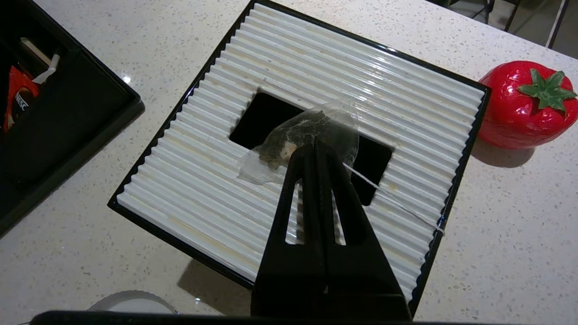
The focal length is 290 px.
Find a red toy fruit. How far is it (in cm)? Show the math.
Location: (524, 105)
Opposite edges: (527, 148), (531, 61)
Apparent size = √((531 − 527)² + (148 − 61)²) = 87 px
Real size ≈ 7.8 cm
Distance = focal length × real size ÷ apparent size = 290 × 7.8 ÷ 87 = 26.0 cm
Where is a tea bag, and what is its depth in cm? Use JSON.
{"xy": [312, 129], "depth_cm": 12.8}
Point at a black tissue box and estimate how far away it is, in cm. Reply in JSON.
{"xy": [217, 180], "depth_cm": 12.9}
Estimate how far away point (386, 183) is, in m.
0.129
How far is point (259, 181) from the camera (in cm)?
12.9
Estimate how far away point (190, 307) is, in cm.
25.3
